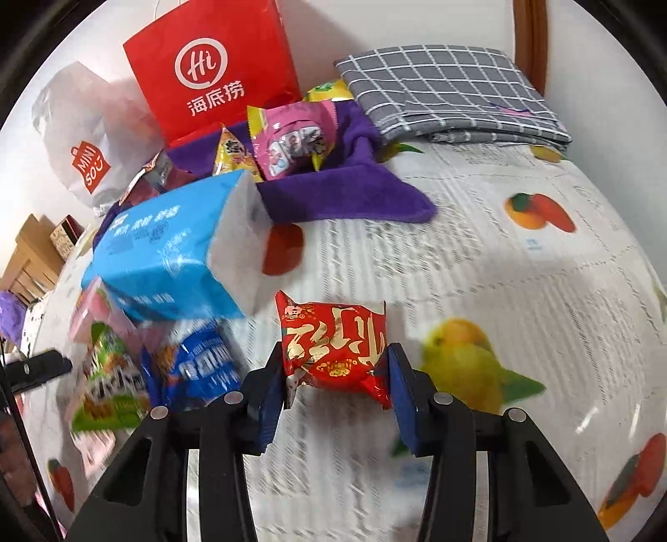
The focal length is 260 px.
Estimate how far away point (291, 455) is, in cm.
10.2
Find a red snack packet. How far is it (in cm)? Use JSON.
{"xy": [333, 338], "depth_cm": 10.3}
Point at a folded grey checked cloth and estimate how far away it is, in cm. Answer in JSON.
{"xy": [446, 87], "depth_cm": 26.9}
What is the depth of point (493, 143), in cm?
24.4
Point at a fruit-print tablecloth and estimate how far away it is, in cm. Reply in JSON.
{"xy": [479, 259], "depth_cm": 15.2}
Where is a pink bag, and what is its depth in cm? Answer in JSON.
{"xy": [291, 138], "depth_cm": 19.7}
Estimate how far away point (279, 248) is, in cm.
18.4
